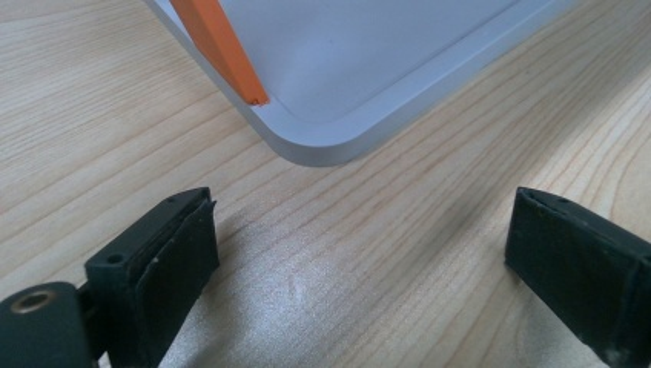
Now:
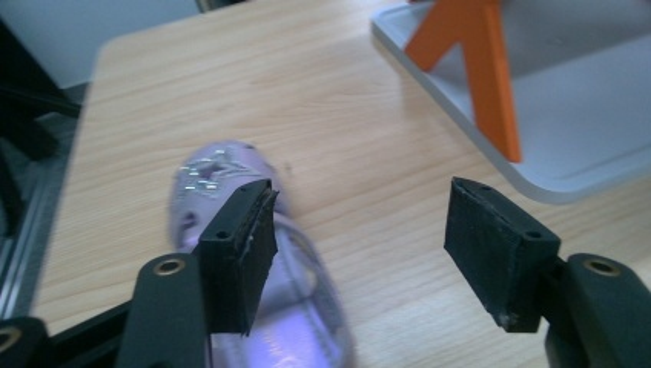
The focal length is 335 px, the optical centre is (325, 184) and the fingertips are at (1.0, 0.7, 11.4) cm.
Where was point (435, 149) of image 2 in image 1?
[143, 102]
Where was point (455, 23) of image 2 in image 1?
out of view
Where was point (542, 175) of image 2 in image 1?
[304, 118]
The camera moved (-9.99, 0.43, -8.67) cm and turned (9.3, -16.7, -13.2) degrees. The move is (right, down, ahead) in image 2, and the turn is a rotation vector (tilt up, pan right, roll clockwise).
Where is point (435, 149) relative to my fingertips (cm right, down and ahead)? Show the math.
Match in image 1: (143, 102)
Lens distortion: small
Corrected for the turn = (143, 102) rotated by (-9.3, 16.7, 13.2) degrees = (272, 139)
Parallax in x = 272 − 435 = -163 px
Pixels from centre = 272 − 325 = -53 px
Depth = (focal length × move right − pixels from centre × move ahead) / parallax = (335 × (-9.99) − (-53) × (-8.67)) / (-163) = (-3346.65 − 459.51) / (-163) = -3806.16 / (-163) = 23.4 cm
Right of the camera = (x − centre x) × depth / focal length = (435 − 325) × 23.4 / 335 = 7.7 cm
Down from the camera = (y − centre y) × depth / focal length = (149 − 184) × 23.4 / 335 = -2.4 cm
Offset = (right, down, depth) − fingertips = (7.7, -2.4, 23.4) − (1.0, 0.7, 11.4) = (6.7, -3.1, 12.0) cm
Between the fingers? no
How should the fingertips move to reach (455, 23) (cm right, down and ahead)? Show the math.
Match in image 1: out of view, so can't triangulate
Depth ≈ 20.8 cm
Right of the camera = (x − centre x) × depth / focal length = (455 − 325) × 20.8 / 335 = 8.1 cm
Down from the camera = (y − centre y) × depth / focal length = (23 − 184) × 20.8 / 335 = -10.0 cm
Offset = (right, down, depth) − fingertips = (8.1, -10.0, 20.8) − (1.0, 0.7, 11.4) = (7.1, -10.7, 9.4) cm
Between the fingers? no
